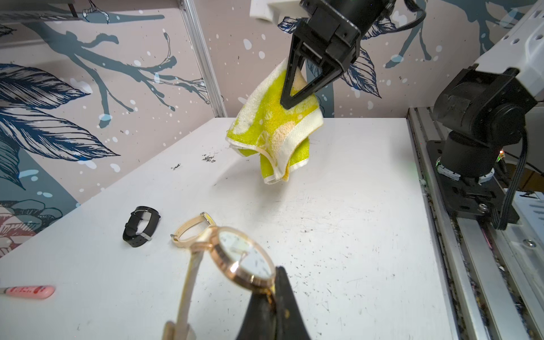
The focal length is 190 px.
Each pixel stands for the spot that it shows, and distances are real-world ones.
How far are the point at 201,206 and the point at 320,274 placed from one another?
25.5cm

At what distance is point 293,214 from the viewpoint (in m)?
0.328

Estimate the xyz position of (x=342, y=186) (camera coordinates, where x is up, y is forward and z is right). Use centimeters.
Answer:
(-3.5, 36.2, 13.5)

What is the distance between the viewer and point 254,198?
1.237ft

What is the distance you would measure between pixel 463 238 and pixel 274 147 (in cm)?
26.7

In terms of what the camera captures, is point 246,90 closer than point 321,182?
No

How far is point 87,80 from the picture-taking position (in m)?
0.492

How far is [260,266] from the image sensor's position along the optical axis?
0.075 metres

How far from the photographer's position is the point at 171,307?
24.2 centimetres

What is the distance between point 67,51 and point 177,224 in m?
0.485

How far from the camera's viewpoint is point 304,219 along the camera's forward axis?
31.6 cm

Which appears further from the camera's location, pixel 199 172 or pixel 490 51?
pixel 199 172

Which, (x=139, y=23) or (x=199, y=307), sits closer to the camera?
(x=199, y=307)

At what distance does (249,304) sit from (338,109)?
0.682m

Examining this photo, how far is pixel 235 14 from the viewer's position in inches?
24.70

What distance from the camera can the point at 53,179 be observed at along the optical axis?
1.480ft

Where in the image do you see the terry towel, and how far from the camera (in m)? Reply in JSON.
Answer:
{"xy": [271, 129], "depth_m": 0.260}

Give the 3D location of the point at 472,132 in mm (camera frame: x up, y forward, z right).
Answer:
(43, 258, 272)
